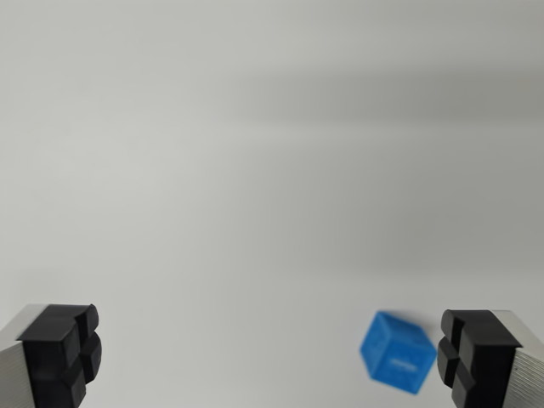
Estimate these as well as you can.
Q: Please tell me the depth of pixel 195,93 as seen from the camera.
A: 42.3 centimetres
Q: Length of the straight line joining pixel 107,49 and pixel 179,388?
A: 37.2 centimetres
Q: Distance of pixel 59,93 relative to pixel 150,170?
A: 11.2 centimetres
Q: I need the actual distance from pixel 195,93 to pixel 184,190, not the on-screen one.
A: 9.9 centimetres
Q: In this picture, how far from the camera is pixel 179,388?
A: 49.9 centimetres
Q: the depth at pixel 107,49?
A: 41.3 centimetres
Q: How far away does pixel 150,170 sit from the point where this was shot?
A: 44.0 centimetres
